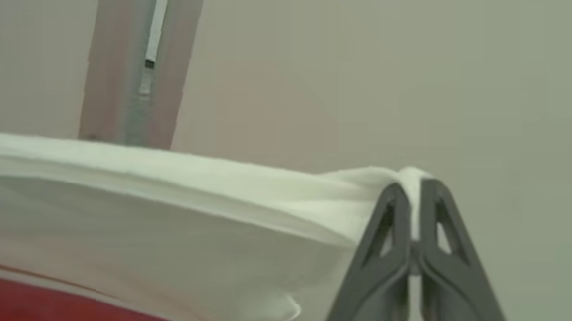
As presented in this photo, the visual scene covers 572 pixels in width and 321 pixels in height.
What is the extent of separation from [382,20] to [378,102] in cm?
6.7

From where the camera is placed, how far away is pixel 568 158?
0.350 meters

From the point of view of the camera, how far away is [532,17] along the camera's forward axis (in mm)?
335

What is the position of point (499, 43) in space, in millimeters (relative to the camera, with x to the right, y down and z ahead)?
(169, -95, 347)

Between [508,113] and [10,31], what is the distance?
0.424 m

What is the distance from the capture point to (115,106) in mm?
454

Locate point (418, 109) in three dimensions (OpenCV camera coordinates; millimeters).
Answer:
(110, -43, 379)

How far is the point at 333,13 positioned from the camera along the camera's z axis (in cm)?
38.2

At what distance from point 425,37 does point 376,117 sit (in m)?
0.078

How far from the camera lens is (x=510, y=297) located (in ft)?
1.282

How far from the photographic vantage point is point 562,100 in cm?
34.1

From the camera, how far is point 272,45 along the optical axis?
0.402m

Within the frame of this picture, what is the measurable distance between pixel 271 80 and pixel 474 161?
0.186m

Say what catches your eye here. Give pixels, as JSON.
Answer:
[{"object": "garment", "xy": [77, 197]}]

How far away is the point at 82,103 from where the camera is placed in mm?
456
